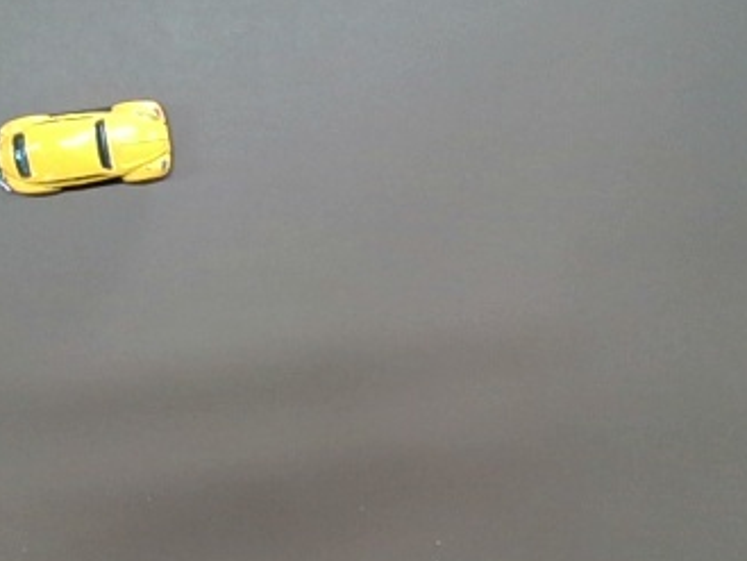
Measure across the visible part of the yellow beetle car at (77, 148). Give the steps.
True span ≈ 4.3 cm
Opposite edges: (73, 112), (82, 184)
Span in pixels = √((82 - 73)² + (184 - 112)²) = 73 px
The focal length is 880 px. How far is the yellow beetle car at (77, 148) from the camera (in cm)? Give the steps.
Distance = focal length × true span / span in pixels = 880 × 4.3 / 73 = 51.8 cm
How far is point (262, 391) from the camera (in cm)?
59.2
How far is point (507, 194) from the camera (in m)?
0.57
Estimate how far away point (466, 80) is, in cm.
55.0
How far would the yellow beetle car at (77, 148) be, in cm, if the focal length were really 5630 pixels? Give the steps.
Distance = focal length × true span / span in pixels = 5630 × 4.3 / 73 = 331.6 cm
